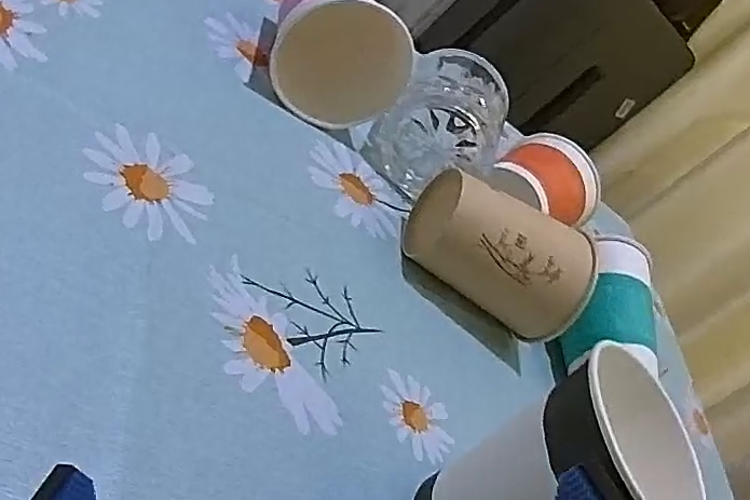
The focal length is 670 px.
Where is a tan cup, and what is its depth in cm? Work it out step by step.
Position in the image: (528, 268)
Edge pixels: (410, 213), (586, 302)
Size in the image = sqrt((586 - 410)^2 + (302 - 213)^2) = 197 px
Physical size: about 10.3 cm
Distance from the camera = focal length * physical size / size in the image = 670 * 10.3 / 197 = 35.0 cm
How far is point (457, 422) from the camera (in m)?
0.29
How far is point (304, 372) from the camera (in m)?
0.25
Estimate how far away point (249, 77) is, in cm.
34.2
